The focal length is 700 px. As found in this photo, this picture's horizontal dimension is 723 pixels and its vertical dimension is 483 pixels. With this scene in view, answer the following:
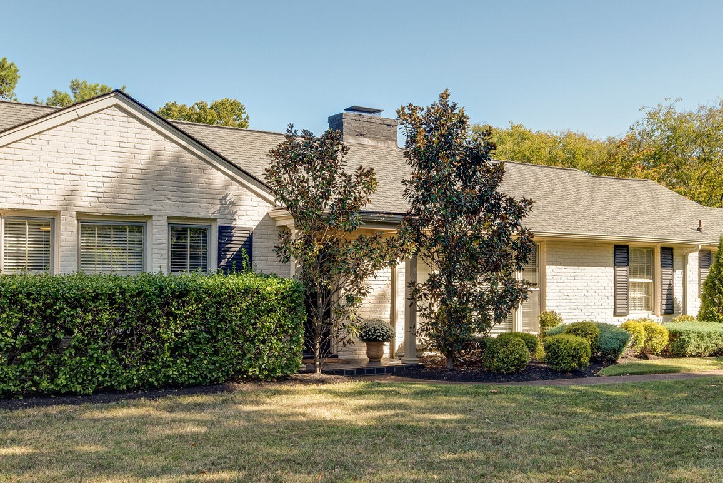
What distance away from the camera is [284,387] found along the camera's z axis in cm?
1052

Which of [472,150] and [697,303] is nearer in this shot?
[472,150]

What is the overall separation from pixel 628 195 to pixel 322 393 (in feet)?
49.9

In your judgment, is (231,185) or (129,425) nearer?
(129,425)

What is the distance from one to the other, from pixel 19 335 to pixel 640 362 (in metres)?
11.8

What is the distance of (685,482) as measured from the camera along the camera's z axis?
5.58 m

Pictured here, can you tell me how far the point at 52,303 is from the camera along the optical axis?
9.43m

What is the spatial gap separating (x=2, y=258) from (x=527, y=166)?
15652 millimetres

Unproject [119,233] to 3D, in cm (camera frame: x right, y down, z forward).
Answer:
(-403, -12, 1194)

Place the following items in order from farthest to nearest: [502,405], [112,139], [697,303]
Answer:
1. [697,303]
2. [112,139]
3. [502,405]

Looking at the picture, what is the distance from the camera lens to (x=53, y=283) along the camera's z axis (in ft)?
31.6

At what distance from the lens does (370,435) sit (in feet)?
24.4

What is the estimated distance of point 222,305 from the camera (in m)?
10.6

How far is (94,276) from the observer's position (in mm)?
10053

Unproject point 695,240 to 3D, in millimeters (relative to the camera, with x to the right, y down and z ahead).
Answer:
(9199, -20, 19001)

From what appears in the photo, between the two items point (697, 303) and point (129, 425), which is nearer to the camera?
point (129, 425)

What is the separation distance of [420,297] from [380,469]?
268 inches

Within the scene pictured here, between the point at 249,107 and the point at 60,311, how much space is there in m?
37.2

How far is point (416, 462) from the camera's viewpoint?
629 cm

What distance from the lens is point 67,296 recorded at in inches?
374

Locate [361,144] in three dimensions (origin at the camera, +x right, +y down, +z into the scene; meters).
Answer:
(0.01, -2.50, 18.41)

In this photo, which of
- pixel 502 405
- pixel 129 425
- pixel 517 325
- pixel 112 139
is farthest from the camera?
pixel 517 325

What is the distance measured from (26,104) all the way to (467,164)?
8.70 m
